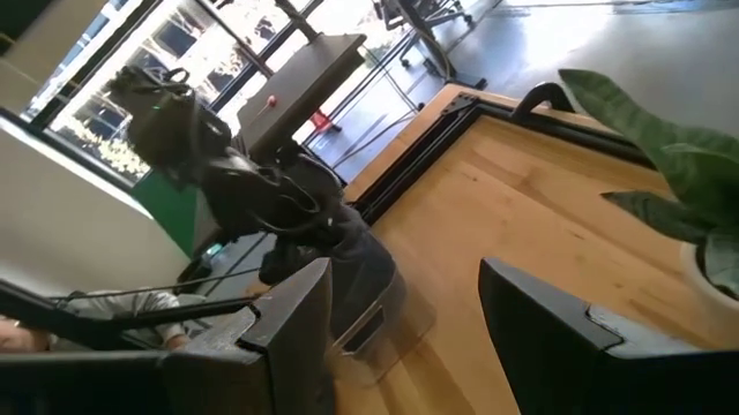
(1) Please tell me the depth of the bin at (360, 271) as seen from the camera. Answer in inches. A rough figure will do. Answer in a sentence.
Solution: It's about 19 inches away.
(2) Is the spot at (417, 295) more distant from the camera than 26 inches? Return a boolean.
Solution: False
(3) The spot at (15, 145) and the spot at (143, 244): which is further from the camera? Tell me briefly.
Solution: Probably the spot at (143, 244).
(4) What depth would a depth sensor at the camera report for the spot at (249, 152) (inches)? A rough figure will do. Answer in a sentence.
Solution: It's about 43 inches away.
(5) How far into the scene is the spot at (536, 389), counting from the camera (inches)? A rough figure will do. Tell me briefly.
Solution: 3 inches or so.
(6) What distance separates the spot at (565, 167) from the camera (inches)? A rough figure will do. Tell me briefly.
Solution: Around 19 inches.
(7) need distance the spot at (536, 389) to the bin at (360, 271)
Answer in inches. A rough figure will do. Answer in a sentence.
Solution: I'd say 17 inches.
